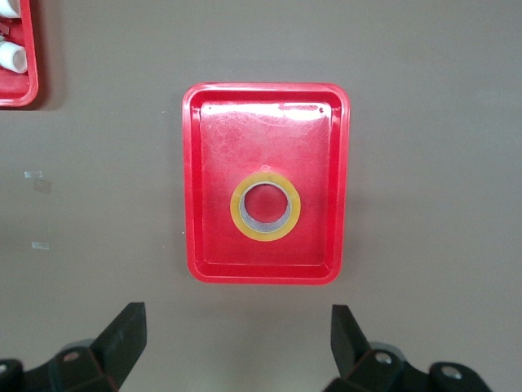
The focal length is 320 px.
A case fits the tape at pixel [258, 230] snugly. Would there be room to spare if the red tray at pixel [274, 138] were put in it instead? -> No
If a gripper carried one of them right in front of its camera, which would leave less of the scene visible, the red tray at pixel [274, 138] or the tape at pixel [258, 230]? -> The red tray
